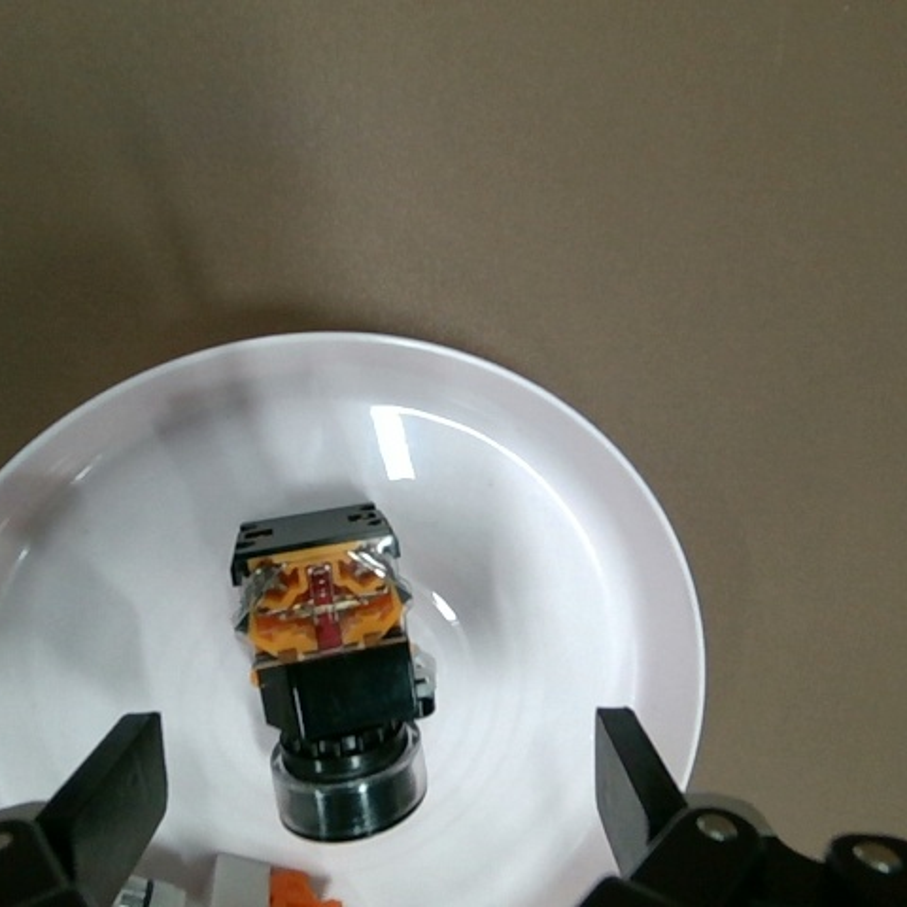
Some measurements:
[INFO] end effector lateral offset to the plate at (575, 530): 1.9 inches to the right
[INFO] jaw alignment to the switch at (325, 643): 0.4 inches to the left; 0.9 inches up
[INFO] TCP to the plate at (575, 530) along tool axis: 0.9 inches
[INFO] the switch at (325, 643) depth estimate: 5.9 inches
